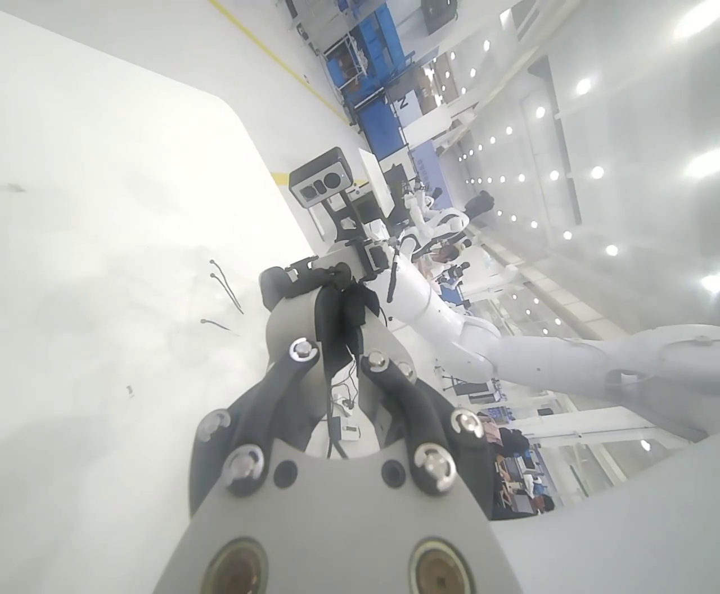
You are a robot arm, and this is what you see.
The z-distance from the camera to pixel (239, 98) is 1.90 m.
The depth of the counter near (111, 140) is 0.32 m.
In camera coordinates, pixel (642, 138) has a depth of 3.35 m.
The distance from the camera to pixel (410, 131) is 5.75 m.
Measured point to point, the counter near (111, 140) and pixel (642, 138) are 5.57 m apart.
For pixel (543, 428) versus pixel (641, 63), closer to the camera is pixel (641, 63).
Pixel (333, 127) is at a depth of 4.23 m.
